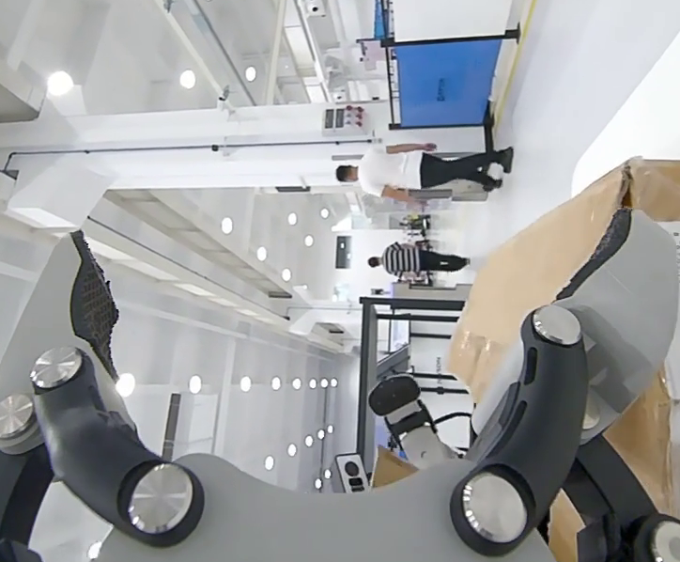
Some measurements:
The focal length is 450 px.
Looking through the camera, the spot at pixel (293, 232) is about 661.0 cm away.
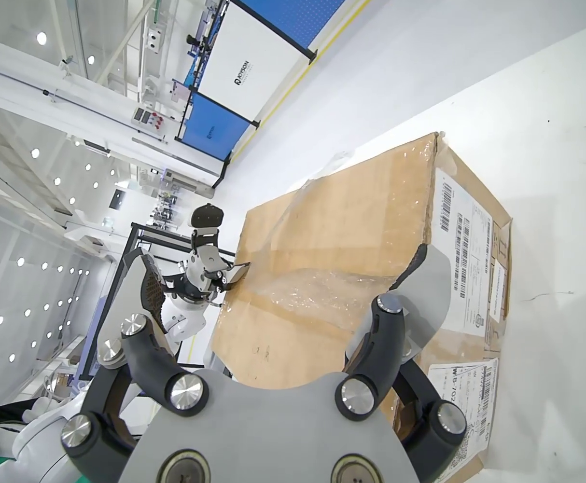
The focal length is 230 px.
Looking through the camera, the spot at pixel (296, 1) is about 213.9 cm away.
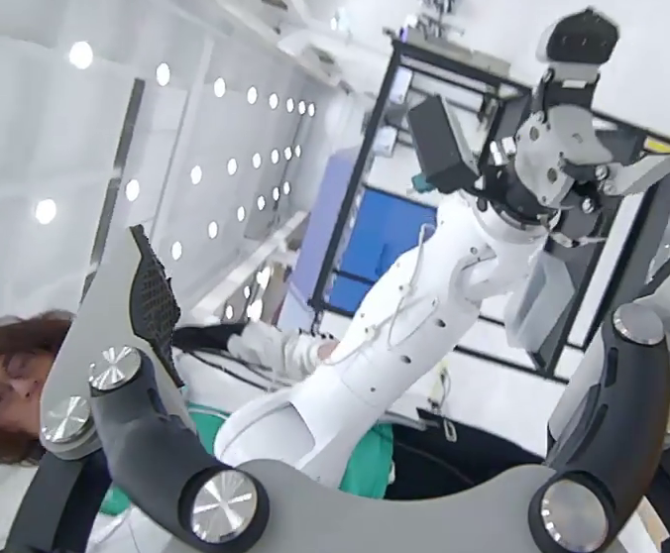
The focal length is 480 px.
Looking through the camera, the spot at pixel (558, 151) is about 32.3 cm away.
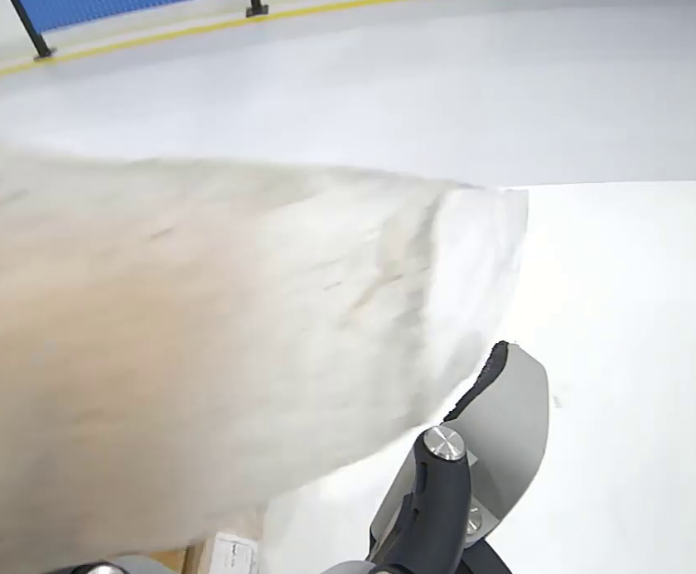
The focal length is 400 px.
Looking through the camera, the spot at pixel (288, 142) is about 167.2 cm away.
